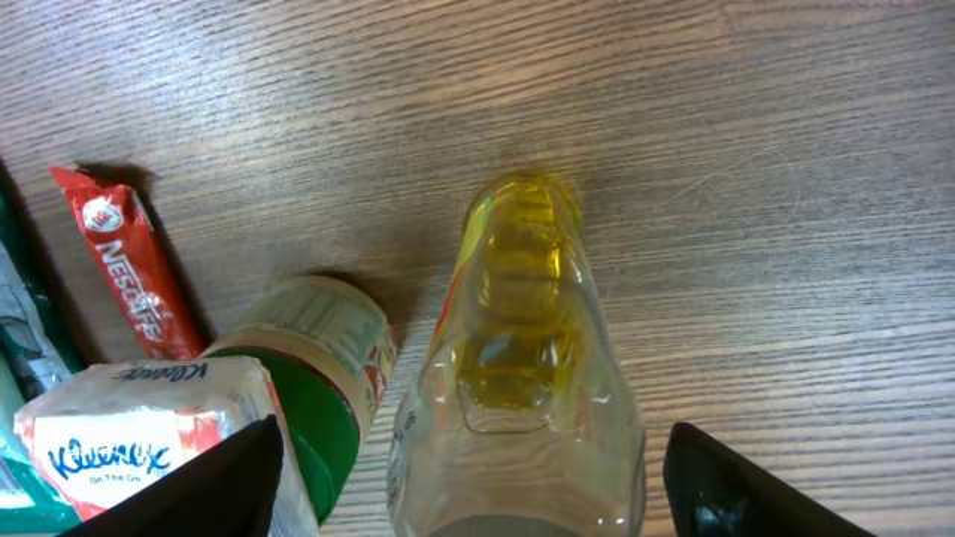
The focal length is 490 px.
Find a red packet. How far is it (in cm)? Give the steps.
Position in the image: (111, 217)
Edges: (102, 272), (158, 244)
Apparent size = sqrt((158 - 102)^2 + (272 - 244)^2) = 63 px
True size: about 2.7 cm
Distance from the camera = focal length * true size / apparent size = 490 * 2.7 / 63 = 21.0 cm
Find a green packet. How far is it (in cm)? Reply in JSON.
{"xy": [41, 363], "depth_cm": 23.0}
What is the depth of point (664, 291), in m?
0.20
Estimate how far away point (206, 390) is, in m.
0.12
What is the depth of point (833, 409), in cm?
21.4
